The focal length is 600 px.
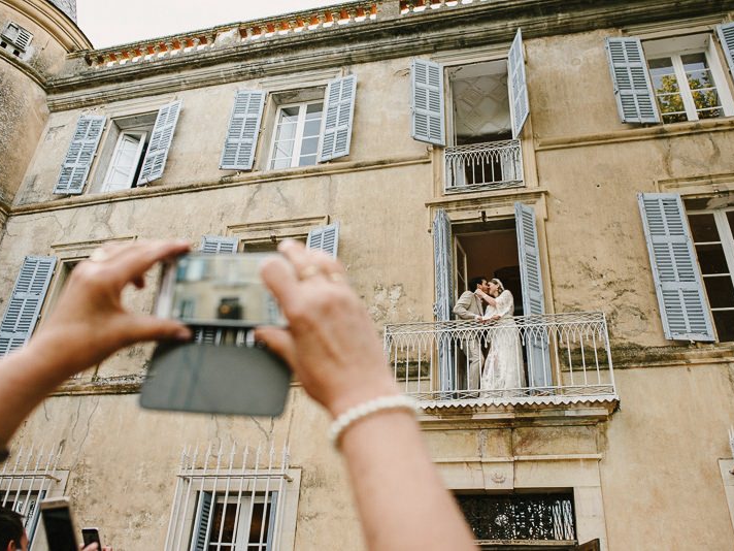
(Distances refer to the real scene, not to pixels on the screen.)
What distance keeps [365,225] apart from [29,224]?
21.4ft

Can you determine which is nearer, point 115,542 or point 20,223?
point 115,542

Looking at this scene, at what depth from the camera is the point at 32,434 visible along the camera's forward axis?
8664 mm

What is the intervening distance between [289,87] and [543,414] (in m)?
7.69

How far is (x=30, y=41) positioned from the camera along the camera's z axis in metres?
12.6

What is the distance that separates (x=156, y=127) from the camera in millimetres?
11438

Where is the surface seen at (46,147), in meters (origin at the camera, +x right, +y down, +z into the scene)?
(-6.53, -2.62, 12.15)

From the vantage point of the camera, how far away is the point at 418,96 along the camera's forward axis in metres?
9.90

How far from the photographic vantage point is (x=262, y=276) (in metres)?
1.06

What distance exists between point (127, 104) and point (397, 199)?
21.5 ft

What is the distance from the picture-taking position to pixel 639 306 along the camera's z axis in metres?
7.49

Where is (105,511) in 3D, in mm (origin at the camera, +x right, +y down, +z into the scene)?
(-3438, 3099, 7834)

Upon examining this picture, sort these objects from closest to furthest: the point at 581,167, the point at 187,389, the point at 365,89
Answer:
the point at 187,389 → the point at 581,167 → the point at 365,89

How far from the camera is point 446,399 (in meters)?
7.29

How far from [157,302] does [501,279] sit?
1107cm

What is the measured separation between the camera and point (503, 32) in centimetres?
1031

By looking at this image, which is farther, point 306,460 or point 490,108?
point 490,108

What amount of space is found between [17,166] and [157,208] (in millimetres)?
3578

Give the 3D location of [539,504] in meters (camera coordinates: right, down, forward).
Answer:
(1.97, 2.61, 6.82)

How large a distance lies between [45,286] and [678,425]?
9625mm

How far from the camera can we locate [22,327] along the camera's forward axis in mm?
9662

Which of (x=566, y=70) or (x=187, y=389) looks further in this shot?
(x=566, y=70)

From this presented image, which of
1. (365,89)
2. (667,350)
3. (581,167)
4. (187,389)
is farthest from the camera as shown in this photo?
(365,89)
